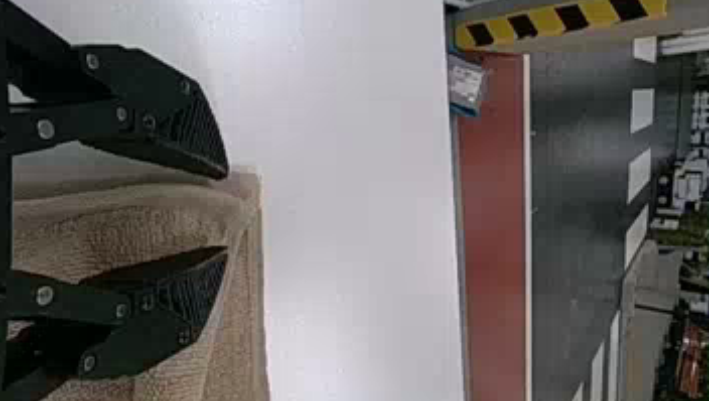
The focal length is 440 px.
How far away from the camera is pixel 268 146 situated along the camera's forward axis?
0.819 ft

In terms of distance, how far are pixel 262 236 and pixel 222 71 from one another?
0.09 meters

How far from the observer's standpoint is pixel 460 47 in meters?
1.97

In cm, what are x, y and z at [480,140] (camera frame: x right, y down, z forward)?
(67.4, -32.2, 230.6)

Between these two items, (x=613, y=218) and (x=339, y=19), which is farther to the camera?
(x=613, y=218)

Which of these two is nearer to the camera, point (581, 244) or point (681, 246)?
point (581, 244)

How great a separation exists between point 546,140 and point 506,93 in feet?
2.49

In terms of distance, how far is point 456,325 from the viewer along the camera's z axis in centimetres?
41.9

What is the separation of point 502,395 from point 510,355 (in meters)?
0.27

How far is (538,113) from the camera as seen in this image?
2910 mm

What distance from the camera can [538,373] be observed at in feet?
10.78

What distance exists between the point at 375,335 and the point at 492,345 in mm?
2560

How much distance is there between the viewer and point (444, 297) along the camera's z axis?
0.40 m

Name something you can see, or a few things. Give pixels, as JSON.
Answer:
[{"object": "towel", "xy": [168, 395]}]

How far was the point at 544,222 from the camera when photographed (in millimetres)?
3146

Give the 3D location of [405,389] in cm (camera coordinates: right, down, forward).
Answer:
(4.4, 16.2, 36.5)

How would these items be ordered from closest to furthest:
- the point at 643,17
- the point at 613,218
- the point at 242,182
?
1. the point at 242,182
2. the point at 643,17
3. the point at 613,218

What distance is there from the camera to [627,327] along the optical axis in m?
5.91
